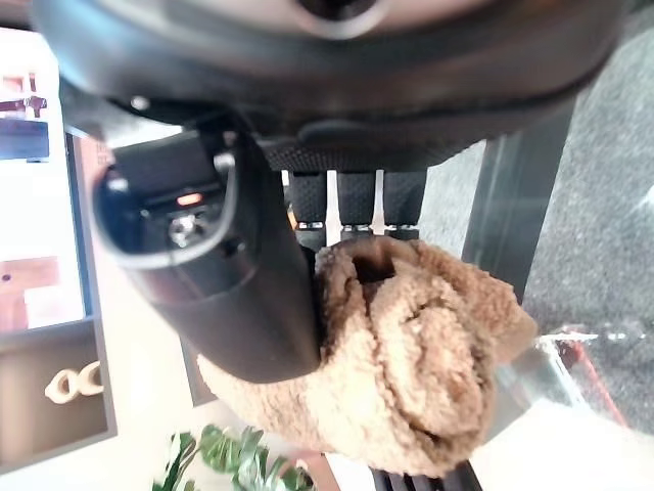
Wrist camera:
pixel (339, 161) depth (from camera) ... 8.4 cm.
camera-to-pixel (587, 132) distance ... 49.8 cm.
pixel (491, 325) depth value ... 11.2 cm.
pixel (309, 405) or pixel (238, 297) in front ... Pixel (238, 297).
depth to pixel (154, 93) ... 4.8 cm.
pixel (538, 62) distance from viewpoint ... 4.4 cm.
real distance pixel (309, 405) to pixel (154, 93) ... 9.0 cm.
